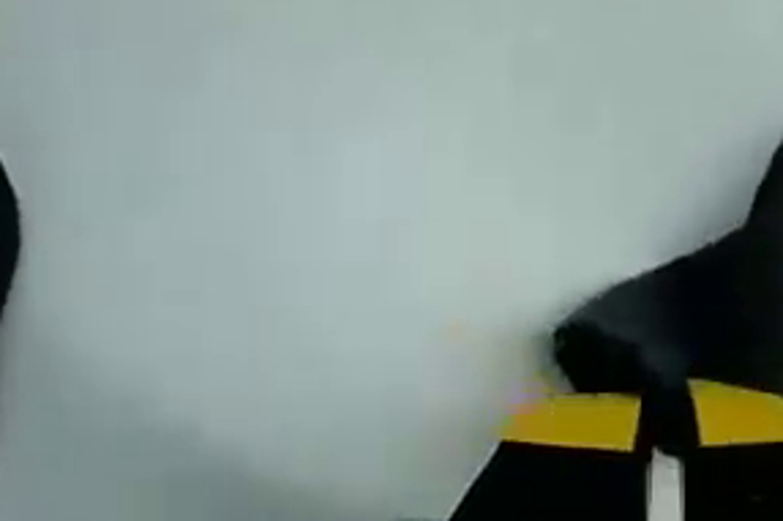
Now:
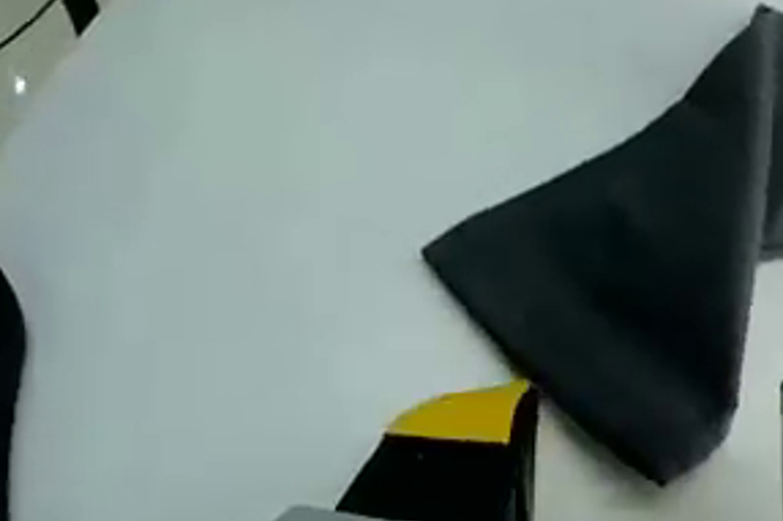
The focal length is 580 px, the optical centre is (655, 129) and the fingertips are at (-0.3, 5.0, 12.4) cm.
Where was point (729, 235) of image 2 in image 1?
out of view
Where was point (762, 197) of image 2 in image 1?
out of view
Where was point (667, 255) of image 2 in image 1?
[760, 321]
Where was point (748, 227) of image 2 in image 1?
out of view
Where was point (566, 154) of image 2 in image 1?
[696, 164]
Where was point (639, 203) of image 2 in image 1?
[751, 256]
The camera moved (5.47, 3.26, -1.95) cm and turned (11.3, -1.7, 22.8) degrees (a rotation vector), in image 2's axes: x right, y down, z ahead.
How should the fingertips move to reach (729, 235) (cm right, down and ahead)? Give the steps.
In image 1: out of view, so can't triangulate
Estimated depth ≈ 17.2 cm
Right of the camera = (x − centre x) × depth / focal length = (729 − 655) × 17.2 / 580 = 2.2 cm
Down from the camera = (y − centre y) × depth / focal length = (235 − 129) × 17.2 / 580 = 3.1 cm
Offset = (right, down, depth) − fingertips = (2.2, 3.1, 17.2) − (-0.3, 5.0, 12.4) = (2.5, -1.9, 4.8) cm
Between the fingers? no
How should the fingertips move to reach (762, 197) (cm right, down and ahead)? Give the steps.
In image 1: out of view, so can't triangulate
Estimated depth ≈ 18.5 cm
Right of the camera = (x − centre x) × depth / focal length = (762 − 655) × 18.5 / 580 = 3.4 cm
Down from the camera = (y − centre y) × depth / focal length = (197 − 129) × 18.5 / 580 = 2.2 cm
Offset = (right, down, depth) − fingertips = (3.4, 2.2, 18.5) − (-0.3, 5.0, 12.4) = (3.7, -2.8, 6.1) cm
Between the fingers? no
